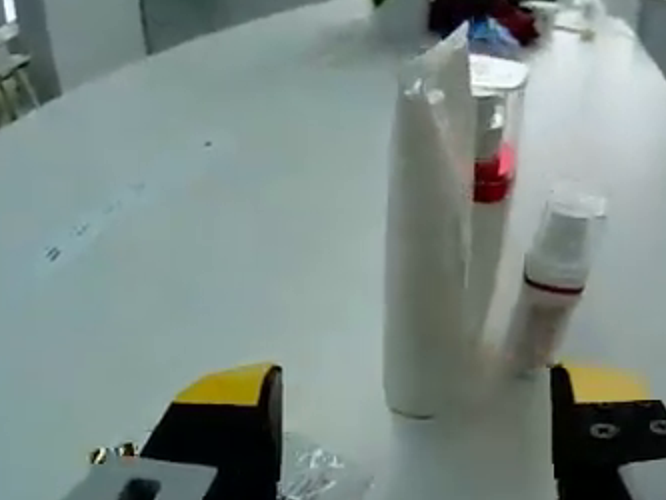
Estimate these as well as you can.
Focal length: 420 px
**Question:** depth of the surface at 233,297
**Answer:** 29 cm

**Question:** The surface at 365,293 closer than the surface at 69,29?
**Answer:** yes

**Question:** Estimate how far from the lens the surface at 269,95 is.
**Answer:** 60 cm

